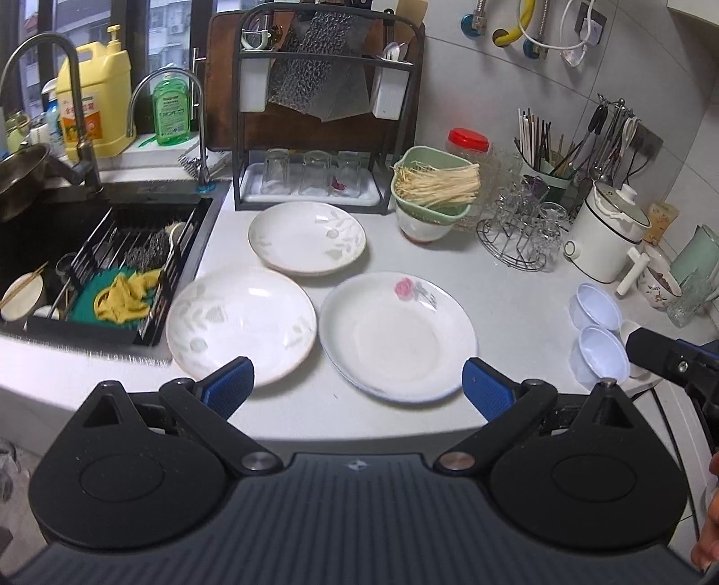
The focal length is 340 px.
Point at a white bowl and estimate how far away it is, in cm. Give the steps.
Location: (420, 232)
Endpoints: (398, 220), (442, 237)
Span in the image = √((442 − 398)² + (237 − 220)²) = 47 px
True span ≈ 8.3 cm
Depth = focal length × true span / span in the image = 340 × 8.3 / 47 = 60.0 cm
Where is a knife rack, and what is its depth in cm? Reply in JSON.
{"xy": [281, 127], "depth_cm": 59.1}
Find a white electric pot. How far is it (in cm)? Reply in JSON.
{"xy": [610, 226], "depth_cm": 56.1}
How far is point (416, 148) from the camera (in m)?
0.580
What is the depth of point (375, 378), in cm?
39.2
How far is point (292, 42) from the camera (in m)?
0.424
